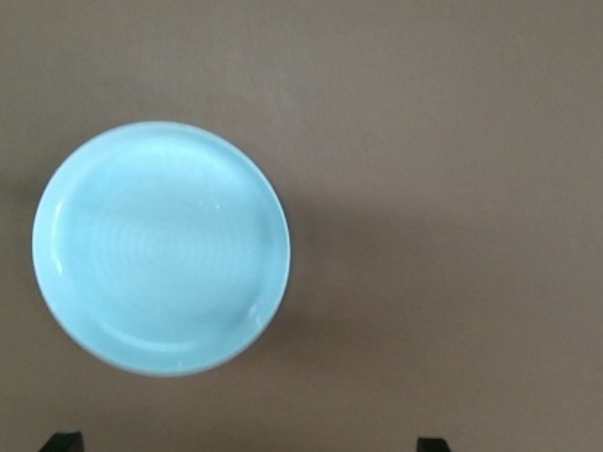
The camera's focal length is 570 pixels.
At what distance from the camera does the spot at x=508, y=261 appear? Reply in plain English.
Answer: The distance from the camera to the spot at x=508, y=261 comes out to 0.440 metres.
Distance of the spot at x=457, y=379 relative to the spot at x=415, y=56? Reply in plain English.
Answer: The direct distance between the spot at x=415, y=56 and the spot at x=457, y=379 works out to 0.254 metres.
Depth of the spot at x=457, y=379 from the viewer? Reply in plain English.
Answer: The range from the camera to the spot at x=457, y=379 is 0.453 metres.
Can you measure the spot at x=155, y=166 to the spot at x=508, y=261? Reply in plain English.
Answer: The spot at x=155, y=166 and the spot at x=508, y=261 sit about 0.278 metres from each other.
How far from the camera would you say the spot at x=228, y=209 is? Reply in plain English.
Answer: The distance from the camera to the spot at x=228, y=209 comes out to 0.418 metres.
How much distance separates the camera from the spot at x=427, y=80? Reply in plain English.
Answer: Relative to the camera, the spot at x=427, y=80 sits at a depth of 0.417 metres.
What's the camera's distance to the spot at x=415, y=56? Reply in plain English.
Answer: In this image, the depth of the spot at x=415, y=56 is roughly 0.413 metres.
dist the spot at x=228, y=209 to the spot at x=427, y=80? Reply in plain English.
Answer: As the crow flies, the spot at x=228, y=209 to the spot at x=427, y=80 is 0.173 metres.
